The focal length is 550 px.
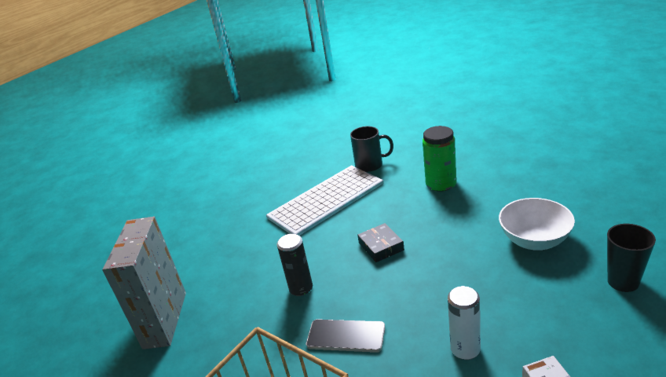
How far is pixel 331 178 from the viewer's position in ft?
5.016

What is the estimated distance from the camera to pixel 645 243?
103.3 cm

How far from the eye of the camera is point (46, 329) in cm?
121.9

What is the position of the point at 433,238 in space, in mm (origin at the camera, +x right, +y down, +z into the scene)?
(231, 115, 1274)

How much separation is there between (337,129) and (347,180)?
13.53 inches

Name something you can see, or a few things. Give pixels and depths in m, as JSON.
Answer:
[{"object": "cup", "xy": [626, 260], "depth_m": 1.005}, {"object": "mug", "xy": [368, 148], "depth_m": 1.520}, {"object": "keyboard", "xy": [323, 200], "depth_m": 1.443}, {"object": "can", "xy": [294, 265], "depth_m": 1.131}]

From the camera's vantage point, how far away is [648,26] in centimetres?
213.3

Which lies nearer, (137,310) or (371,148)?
(137,310)

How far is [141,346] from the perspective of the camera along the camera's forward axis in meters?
1.119

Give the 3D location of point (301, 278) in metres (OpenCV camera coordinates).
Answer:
(-0.065, 0.188, 1.154)

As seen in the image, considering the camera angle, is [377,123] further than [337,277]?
Yes

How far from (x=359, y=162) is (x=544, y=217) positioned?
0.528m

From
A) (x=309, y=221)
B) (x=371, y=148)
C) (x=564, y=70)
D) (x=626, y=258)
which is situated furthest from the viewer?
(x=564, y=70)

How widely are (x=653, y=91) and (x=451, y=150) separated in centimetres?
79.0

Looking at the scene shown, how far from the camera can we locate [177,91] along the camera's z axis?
91.95 inches

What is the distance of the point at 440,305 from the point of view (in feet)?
3.600

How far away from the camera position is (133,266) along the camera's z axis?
3.293ft

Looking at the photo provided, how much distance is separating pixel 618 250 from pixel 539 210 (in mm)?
258
